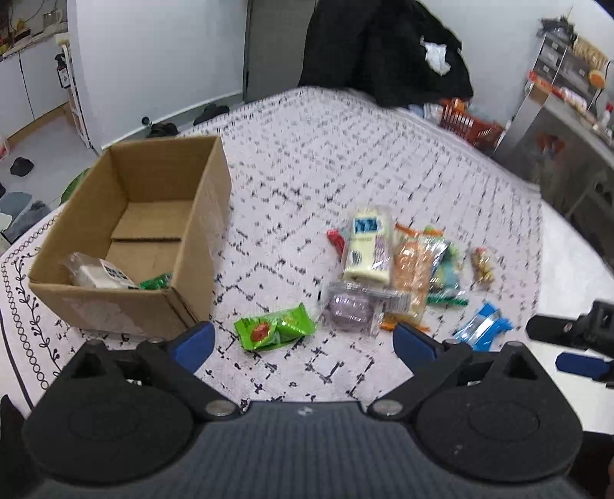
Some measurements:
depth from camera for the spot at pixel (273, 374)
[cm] 22.2 centimeters
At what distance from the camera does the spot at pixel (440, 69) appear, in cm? 57.4 centimeters
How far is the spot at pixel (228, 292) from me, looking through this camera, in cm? 27.2 centimeters
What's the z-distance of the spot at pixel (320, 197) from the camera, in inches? 14.6 inches
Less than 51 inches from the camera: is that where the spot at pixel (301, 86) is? yes
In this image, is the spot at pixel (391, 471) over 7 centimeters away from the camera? no
